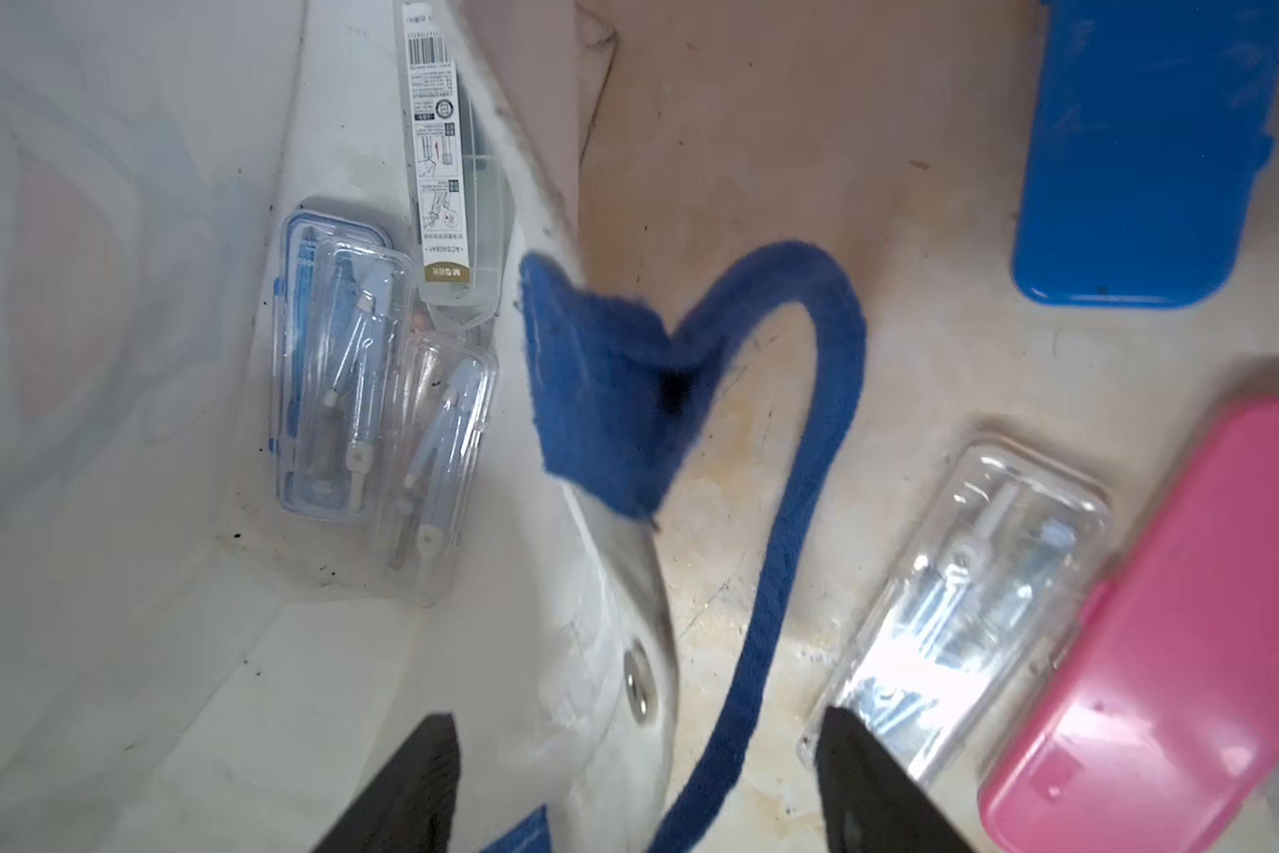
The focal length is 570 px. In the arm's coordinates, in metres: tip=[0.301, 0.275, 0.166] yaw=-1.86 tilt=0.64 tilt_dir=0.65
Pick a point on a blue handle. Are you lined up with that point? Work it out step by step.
Blue handle: at (800, 494)
Spot straight below the gripper: (822, 534)
Offset right in the image ≈ -0.009 m
Offset up in the image ≈ 0.014 m
Image right, in the arm's axes = (cos(yaw), sin(yaw)) = (cos(-1.86), sin(-1.86)) = (-0.285, -0.958)
Image up, in the arm's axes = (-sin(yaw), cos(yaw)) = (0.958, -0.285)
Move = offset right × image right + offset up × image up = -0.009 × (-0.285, -0.958) + 0.014 × (0.958, -0.285) = (0.016, 0.005) m
Goal = tip + move = (0.301, 0.275) + (0.016, 0.005) = (0.317, 0.280) m
Length of the move = √(0.016² + 0.005²) = 0.017 m
Lined up (within 0.02 m)? 0.017 < 0.02, so yes
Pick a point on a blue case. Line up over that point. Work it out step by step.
Blue case: at (1152, 106)
Spot straight below the gripper: (822, 534)
Offset right in the image ≈ 0.086 m
Offset up in the image ≈ 0.129 m
Image right, in the arm's axes = (cos(yaw), sin(yaw)) = (cos(-1.86), sin(-1.86)) = (-0.285, -0.958)
Image up, in the arm's axes = (-sin(yaw), cos(yaw)) = (0.958, -0.285)
Move = offset right × image right + offset up × image up = 0.086 × (-0.285, -0.958) + 0.129 × (0.958, -0.285) = (0.099, -0.119) m
Goal = tip + move = (0.301, 0.275) + (0.099, -0.119) = (0.400, 0.156) m
Length of the move = √(0.099² + (-0.119)²) = 0.155 m
Lined up before the move (within 0.02 m)? 0.155 ≥ 0.02, so no
